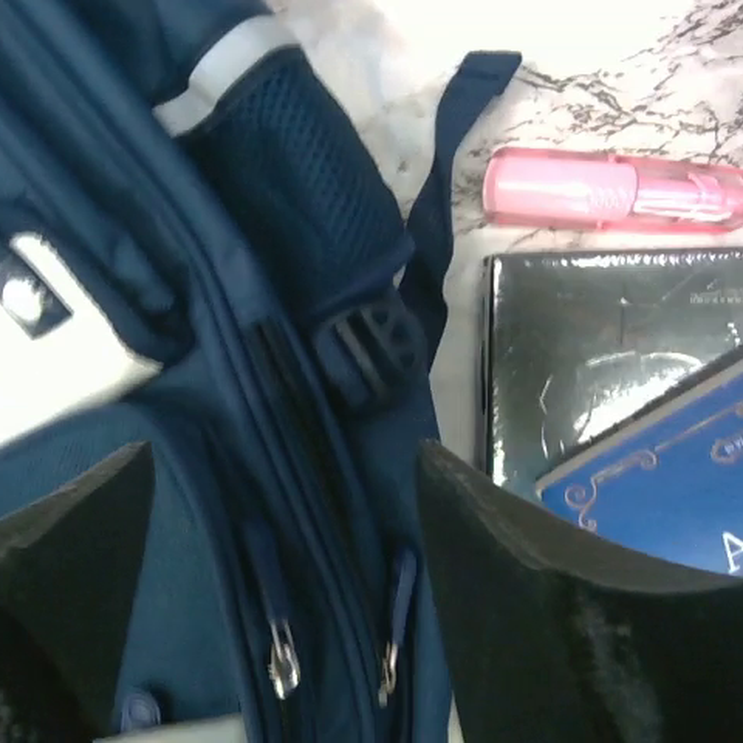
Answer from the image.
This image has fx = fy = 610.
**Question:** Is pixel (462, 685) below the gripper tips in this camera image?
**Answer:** Yes.

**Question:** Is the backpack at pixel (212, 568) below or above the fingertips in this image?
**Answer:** Below.

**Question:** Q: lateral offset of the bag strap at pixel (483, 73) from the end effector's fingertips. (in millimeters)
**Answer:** Right: 70 millimeters.

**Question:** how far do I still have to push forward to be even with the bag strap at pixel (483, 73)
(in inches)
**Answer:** Roughly 5.4 inches.

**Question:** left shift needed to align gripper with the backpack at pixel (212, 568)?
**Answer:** Yes.

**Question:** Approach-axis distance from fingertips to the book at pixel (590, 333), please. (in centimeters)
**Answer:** Roughly 6.2 centimeters.

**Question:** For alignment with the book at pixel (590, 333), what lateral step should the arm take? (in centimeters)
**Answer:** Right: 10.3 centimeters.

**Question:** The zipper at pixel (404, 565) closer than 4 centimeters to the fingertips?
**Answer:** No.

